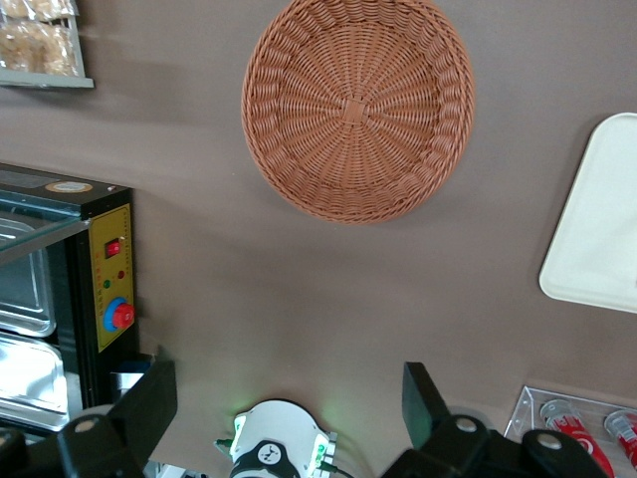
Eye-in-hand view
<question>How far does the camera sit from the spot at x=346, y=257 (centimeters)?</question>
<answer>61.4 cm.</answer>
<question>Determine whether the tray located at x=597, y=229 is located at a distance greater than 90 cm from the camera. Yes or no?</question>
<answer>no</answer>
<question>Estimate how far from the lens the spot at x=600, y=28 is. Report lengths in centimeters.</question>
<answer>Looks like 45.9 cm.</answer>
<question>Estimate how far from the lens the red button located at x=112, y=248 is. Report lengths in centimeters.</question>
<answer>Roughly 59.9 cm.</answer>
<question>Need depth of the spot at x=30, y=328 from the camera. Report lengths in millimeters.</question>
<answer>598 mm, roughly.</answer>
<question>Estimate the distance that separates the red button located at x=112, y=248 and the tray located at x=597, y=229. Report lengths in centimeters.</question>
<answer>Around 71.5 cm, point to point.</answer>
